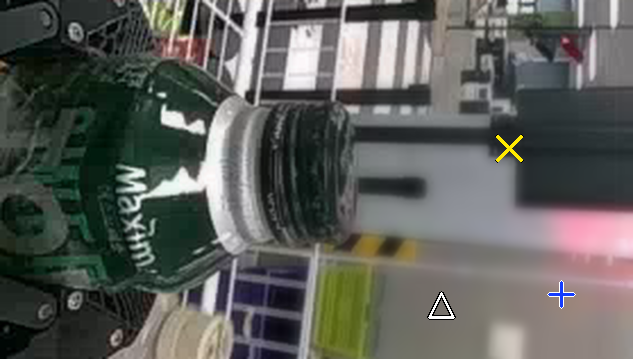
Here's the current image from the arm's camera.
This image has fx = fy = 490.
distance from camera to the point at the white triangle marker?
1.94 metres
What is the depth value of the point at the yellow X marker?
1.24 metres
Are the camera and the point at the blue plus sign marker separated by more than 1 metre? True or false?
true
